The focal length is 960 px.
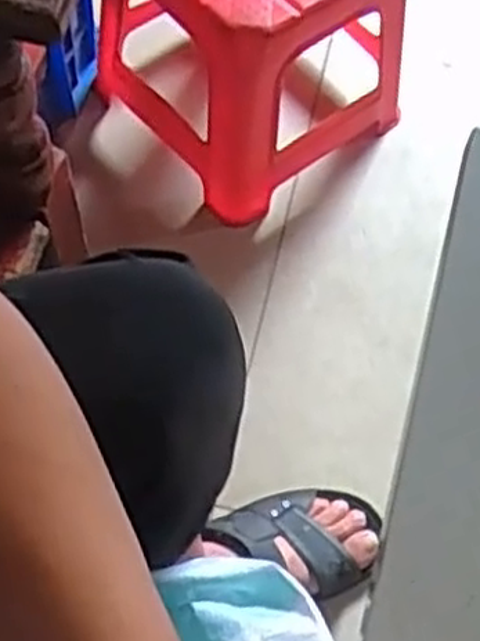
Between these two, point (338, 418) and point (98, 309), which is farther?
point (338, 418)

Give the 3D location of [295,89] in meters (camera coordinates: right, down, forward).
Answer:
(0.065, -0.270, 1.130)

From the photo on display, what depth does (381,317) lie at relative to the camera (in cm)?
101.3

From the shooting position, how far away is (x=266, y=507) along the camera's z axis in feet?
2.825

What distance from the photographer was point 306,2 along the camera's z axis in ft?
2.968

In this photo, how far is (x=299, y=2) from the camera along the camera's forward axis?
901mm

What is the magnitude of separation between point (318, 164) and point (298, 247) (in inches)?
3.67

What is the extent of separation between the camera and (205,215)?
1.052 meters

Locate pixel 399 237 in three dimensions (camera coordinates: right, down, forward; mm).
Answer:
(175, -91, 1052)

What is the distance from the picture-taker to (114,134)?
1.071 meters

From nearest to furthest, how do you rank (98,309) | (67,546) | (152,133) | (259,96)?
1. (67,546)
2. (98,309)
3. (259,96)
4. (152,133)

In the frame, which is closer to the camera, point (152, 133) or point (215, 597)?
point (215, 597)

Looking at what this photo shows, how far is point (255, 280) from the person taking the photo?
1.064 meters

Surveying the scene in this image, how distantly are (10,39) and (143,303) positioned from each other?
0.713ft

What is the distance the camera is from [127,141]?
107.1cm

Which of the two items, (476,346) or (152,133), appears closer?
(476,346)

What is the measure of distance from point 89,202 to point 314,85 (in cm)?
29.7

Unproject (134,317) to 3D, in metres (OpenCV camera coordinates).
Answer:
(-0.048, -0.001, 0.446)

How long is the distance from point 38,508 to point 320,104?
0.923m

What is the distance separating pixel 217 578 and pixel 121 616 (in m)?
0.245

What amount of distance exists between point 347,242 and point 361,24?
9.17 inches

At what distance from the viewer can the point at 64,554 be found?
0.303m

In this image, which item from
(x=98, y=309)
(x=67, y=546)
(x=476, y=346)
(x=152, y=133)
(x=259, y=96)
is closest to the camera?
(x=67, y=546)
